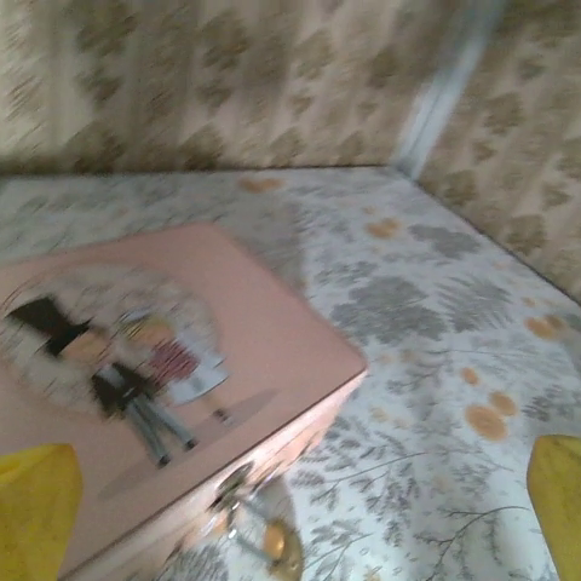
How much more must the gripper move forward for its fingers to be level with the padlock at (x=272, y=544)? I need it in metres. A rough figure will do. Leave out the unit.
0.10

Where's the padlock at (x=272, y=544) relative to the claw, left or right?
left

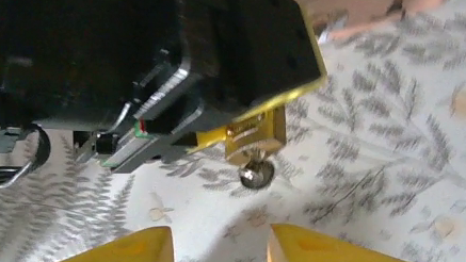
How much more must the gripper move forward for its fingers to be level with the small brass padlock at (x=260, y=133)? I need it in metres. A rough figure will do. Leave out the unit.
0.08

Where's the small brass padlock at (x=260, y=133) relative to the claw, left or right?
right

